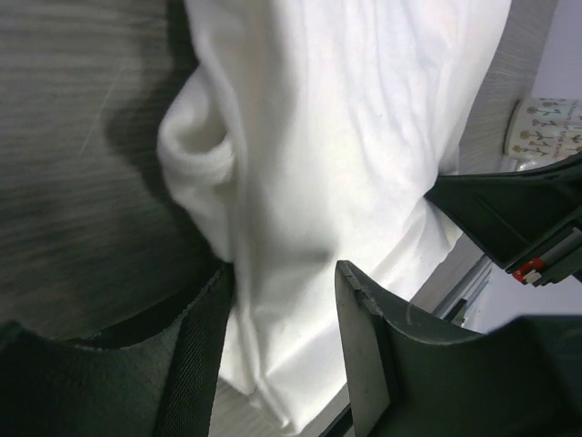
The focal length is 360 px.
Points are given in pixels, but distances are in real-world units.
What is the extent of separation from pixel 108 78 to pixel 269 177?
0.170ft

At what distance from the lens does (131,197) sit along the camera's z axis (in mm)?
109

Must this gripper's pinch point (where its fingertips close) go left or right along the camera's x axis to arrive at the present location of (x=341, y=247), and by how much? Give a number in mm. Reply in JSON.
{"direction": "right", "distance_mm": 25}

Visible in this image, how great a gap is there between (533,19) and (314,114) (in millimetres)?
465

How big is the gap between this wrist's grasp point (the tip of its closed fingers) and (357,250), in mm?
41

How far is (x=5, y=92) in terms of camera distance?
8.0 cm

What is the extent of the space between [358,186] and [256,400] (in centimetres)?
10.8

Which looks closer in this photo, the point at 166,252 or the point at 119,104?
the point at 119,104

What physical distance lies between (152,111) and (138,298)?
62 mm

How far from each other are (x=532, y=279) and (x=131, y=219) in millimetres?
250

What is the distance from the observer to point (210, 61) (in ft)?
0.336

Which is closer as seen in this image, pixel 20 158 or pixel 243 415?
pixel 20 158

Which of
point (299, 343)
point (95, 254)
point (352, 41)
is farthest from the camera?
point (299, 343)

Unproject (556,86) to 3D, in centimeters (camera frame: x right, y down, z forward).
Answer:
(45.2, -22.9, 60.2)

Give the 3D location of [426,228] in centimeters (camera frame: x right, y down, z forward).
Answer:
(9.6, 0.5, 25.2)

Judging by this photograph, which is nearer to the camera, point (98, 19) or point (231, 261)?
point (98, 19)

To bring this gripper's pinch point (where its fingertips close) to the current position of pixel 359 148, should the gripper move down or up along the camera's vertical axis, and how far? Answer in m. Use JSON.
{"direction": "up", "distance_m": 0.047}

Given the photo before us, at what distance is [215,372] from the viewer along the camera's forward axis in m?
0.116

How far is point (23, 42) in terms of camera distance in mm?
79

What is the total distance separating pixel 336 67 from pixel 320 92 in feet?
0.044

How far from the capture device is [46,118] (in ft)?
0.285

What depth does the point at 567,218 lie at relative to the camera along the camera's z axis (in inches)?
8.75

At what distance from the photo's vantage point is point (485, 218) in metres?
0.252

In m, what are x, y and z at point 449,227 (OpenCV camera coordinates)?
(0.125, 0.005, 0.283)

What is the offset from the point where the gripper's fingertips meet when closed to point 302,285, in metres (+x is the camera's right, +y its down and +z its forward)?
(0.008, 0.008, -0.004)

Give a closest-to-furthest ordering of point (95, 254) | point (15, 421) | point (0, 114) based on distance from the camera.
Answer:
1. point (15, 421)
2. point (0, 114)
3. point (95, 254)

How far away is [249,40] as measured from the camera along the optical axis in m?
0.099
